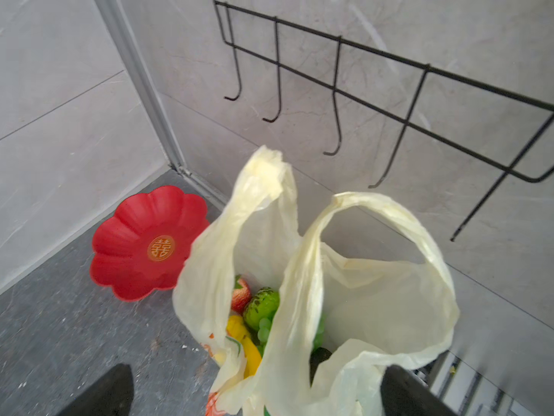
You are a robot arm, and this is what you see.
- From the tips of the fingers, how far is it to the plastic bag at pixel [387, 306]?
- 9.1 in
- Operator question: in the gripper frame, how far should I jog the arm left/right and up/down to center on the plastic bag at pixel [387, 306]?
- right: 5.6 in; down: 4.2 in
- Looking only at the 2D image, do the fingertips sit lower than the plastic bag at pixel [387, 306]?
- yes
